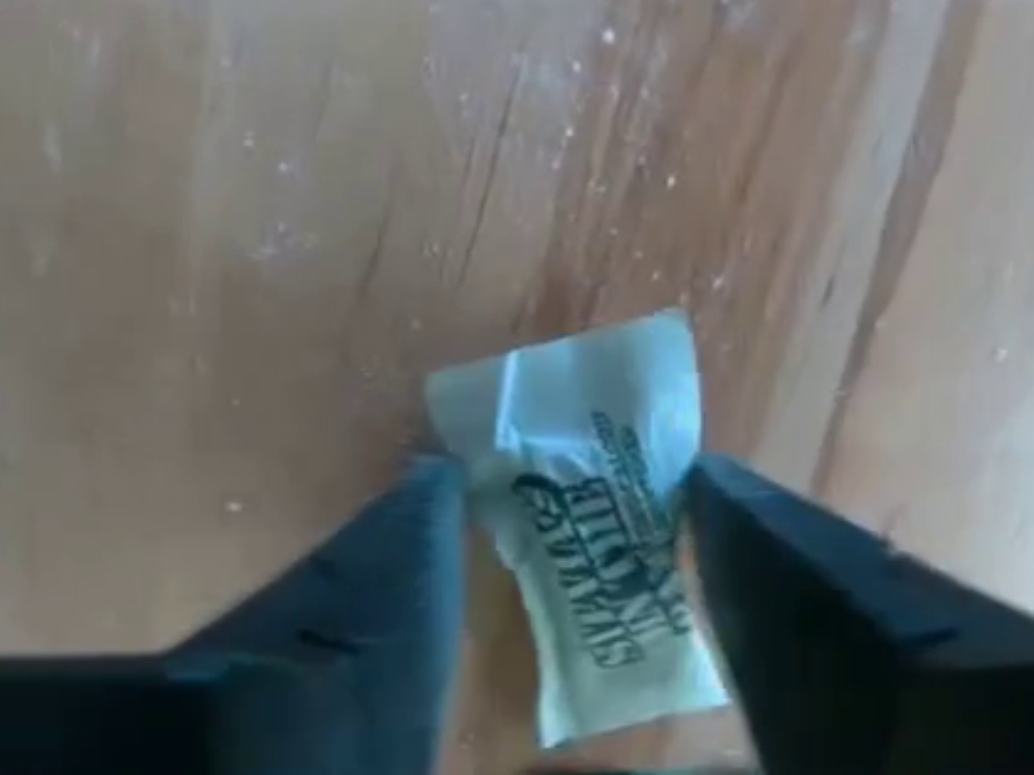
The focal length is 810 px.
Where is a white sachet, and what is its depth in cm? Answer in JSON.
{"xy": [563, 418], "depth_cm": 9.4}
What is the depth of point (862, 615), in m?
0.064
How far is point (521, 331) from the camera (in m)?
0.101
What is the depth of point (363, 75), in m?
0.092
